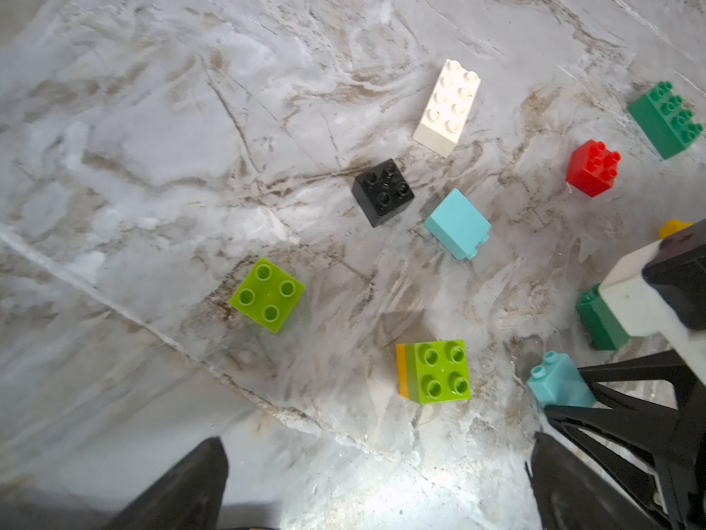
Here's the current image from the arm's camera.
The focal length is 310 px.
pointing at the light blue brick near (x=457, y=223): required horizontal and vertical move
In mm, please. Digits only. Positive means right and up.
58, 20

Is the lime lego brick near (x=433, y=364) leftward or rightward of the gripper?
right

Could you work out how far sideways the hand has to go to line up with the green brick near (x=268, y=293)? In mm, please. Digits only. Count right as positive.
-63

Would a 50 mm advance of the TCP along its approach vector fall short of the green brick near (x=268, y=293)?
Yes.

